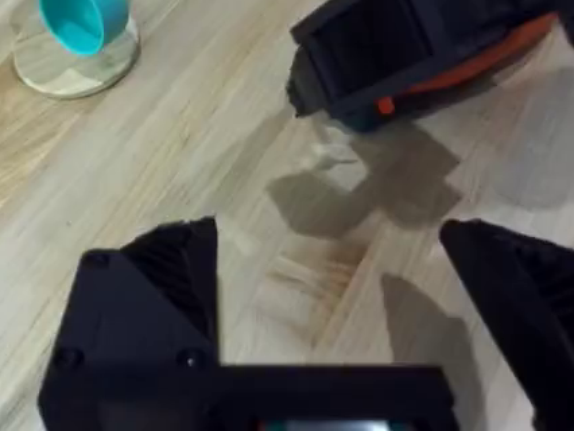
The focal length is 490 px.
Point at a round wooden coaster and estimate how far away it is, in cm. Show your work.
Pixel: (62, 74)
Opposite edges: (13, 52), (135, 60)
Span in the image = √((135 - 13)² + (60 - 52)²) = 122 px
Physical span ≈ 10.1 cm
Depth = focal length × physical span / span in the image = 490 × 10.1 / 122 = 40.6 cm
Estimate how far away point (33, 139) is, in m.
0.367
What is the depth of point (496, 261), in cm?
14.1
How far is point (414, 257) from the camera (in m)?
0.306
